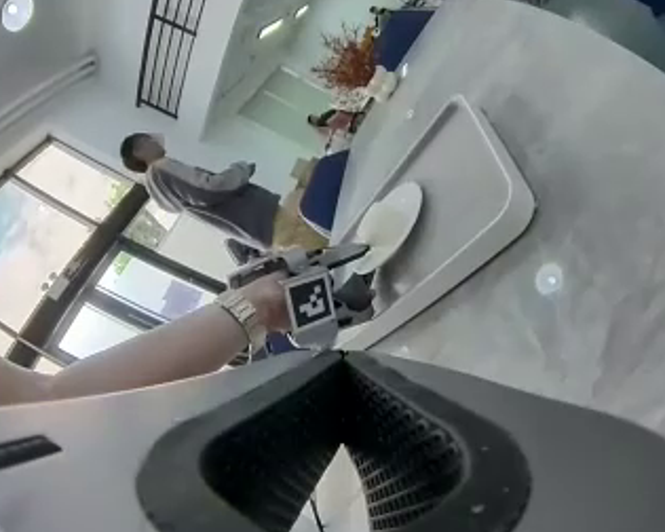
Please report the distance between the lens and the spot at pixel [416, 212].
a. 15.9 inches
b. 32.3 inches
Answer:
a. 15.9 inches
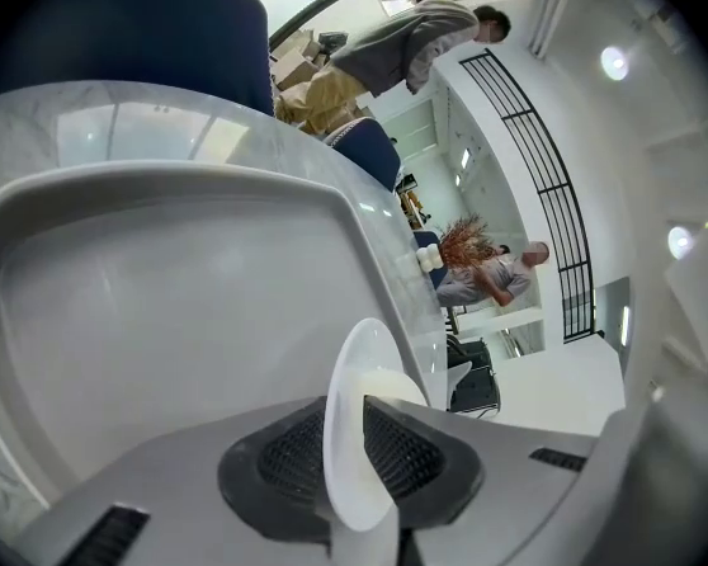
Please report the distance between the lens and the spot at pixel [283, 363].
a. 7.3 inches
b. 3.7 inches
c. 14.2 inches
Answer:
b. 3.7 inches
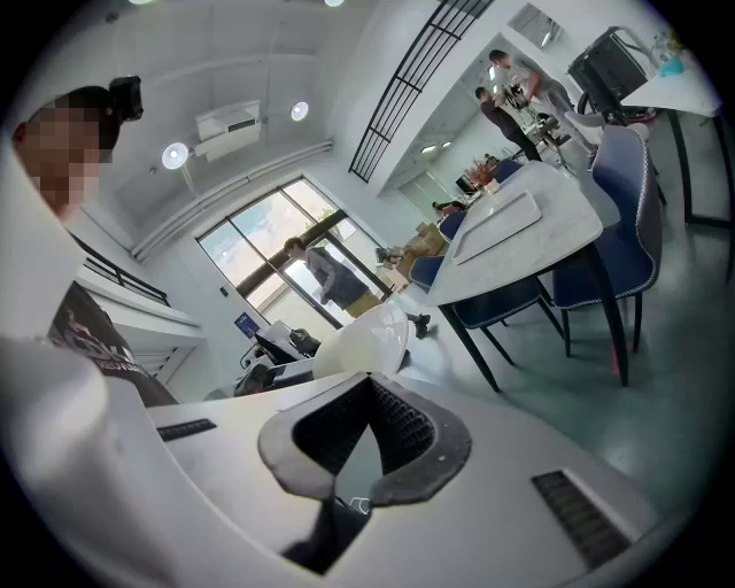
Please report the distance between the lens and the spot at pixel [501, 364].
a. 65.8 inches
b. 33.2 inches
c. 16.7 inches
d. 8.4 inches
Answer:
b. 33.2 inches
